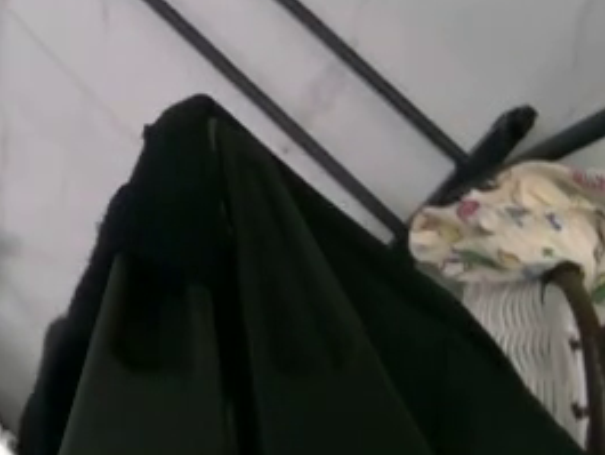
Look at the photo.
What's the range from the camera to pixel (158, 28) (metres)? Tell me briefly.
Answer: From the viewpoint of this photo, pixel (158, 28) is 0.973 m away.
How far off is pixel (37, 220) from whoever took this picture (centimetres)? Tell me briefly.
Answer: From where the picture was taken, pixel (37, 220) is about 86.0 cm away.
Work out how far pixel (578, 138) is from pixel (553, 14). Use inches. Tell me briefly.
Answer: From pixel (578, 138) to pixel (553, 14) it is 19.6 in.
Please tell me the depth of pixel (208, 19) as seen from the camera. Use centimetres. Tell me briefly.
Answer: The camera is separated from pixel (208, 19) by 100.4 cm.
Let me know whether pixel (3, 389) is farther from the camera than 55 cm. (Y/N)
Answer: Y
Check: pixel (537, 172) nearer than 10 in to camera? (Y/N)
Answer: N
